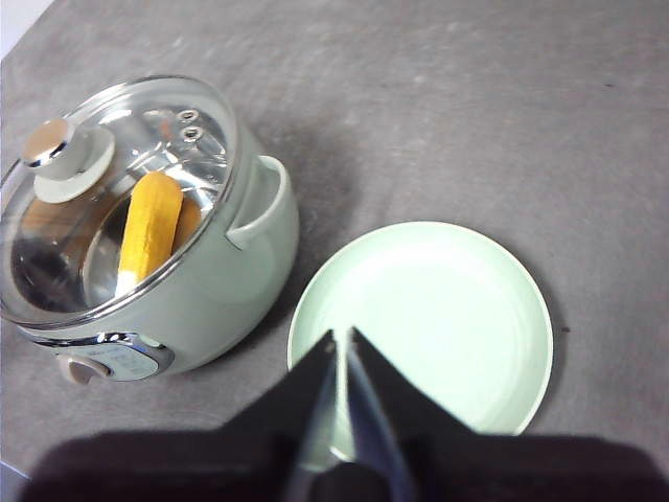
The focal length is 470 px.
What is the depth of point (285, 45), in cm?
64.1
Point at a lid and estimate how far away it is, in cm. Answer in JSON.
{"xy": [168, 124], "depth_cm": 42.2}
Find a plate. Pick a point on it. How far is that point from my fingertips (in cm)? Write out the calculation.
Where the fingertips would meet: at (342, 340), depth ≈ 13.4 cm
Plate: at (446, 303), depth ≈ 38.4 cm
Ahead = object depth - fingertip depth = 38.4 - 13.4 = 25.0 cm
Right of the fingertips ≈ 8.5 cm
Down from the fingertips ≈ 1.8 cm
Total distance = √(ahead² + right² + down²) = √(25.0² + 8.5² + 1.8²) = 26.5 cm
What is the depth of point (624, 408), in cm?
31.4
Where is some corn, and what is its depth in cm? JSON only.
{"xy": [157, 198], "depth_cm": 43.2}
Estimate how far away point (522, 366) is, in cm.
34.0
